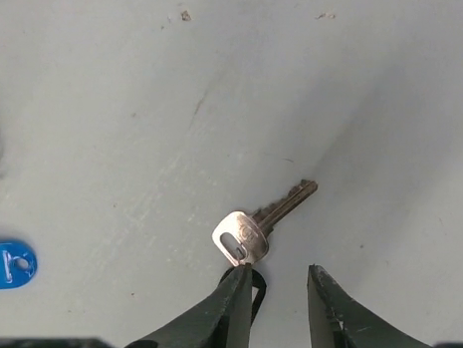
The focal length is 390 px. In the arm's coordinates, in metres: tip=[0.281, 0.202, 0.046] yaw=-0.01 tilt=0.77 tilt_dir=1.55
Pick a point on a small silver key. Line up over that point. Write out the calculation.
Small silver key: pixel (241, 234)
Spot straight below the gripper: (279, 254)
Gap right in the image ≈ -0.018 m
Gap up in the image ≈ 0.010 m
Image right, in the arm's axes = (cos(yaw), sin(yaw)) = (cos(-0.01), sin(-0.01)) = (1.000, -0.010)
Image up, in the arm's axes = (-sin(yaw), cos(yaw)) = (0.010, 1.000)
Move = gap right * image right + gap up * image up = -0.018 * (1.000, -0.010) + 0.010 * (0.010, 1.000) = (-0.018, 0.010) m
Target = tip + move = (0.281, 0.202) + (-0.018, 0.010) = (0.263, 0.212) m
Length of the move = sqrt((-0.018)^2 + 0.010^2) = 0.021 m
Lined up to begin with (within 0.02 m)? 0.021 >= 0.02, so no
